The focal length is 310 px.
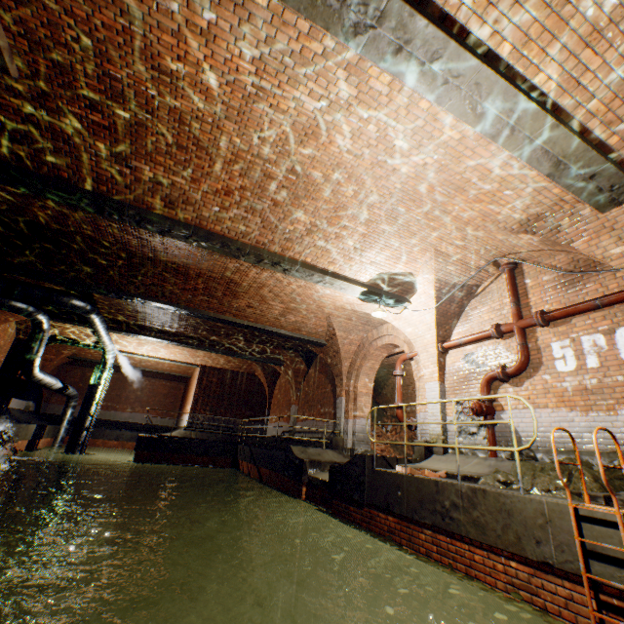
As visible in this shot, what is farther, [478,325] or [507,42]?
[478,325]

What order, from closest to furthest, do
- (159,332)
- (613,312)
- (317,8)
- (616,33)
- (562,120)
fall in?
(317,8) → (616,33) → (562,120) → (613,312) → (159,332)

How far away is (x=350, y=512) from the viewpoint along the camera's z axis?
23.7 feet

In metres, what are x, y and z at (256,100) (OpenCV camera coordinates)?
(-0.78, -2.98, 4.41)

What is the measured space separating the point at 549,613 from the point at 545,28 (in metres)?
6.44

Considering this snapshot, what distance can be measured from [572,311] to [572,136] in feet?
11.3

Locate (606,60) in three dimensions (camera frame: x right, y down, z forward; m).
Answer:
(3.29, -2.80, 3.48)

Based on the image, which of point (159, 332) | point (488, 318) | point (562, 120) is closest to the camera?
point (562, 120)

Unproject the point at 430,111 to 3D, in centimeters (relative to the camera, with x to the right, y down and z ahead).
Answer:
(155, -262, 408)

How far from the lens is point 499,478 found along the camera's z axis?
5273mm

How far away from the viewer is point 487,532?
171 inches

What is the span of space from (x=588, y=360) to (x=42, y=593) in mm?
17536

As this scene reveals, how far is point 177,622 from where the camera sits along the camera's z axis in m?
9.69

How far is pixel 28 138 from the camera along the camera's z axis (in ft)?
17.1

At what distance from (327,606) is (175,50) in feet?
35.2

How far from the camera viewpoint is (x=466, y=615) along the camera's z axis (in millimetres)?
4391

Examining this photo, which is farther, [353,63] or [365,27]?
[353,63]

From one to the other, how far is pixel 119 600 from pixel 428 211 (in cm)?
1601

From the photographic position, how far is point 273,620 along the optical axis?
8766 millimetres

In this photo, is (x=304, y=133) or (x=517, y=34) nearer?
(x=517, y=34)

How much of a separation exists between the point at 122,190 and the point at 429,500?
7974 mm

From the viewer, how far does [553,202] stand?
5.32 meters

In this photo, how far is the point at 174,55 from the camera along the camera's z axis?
397cm
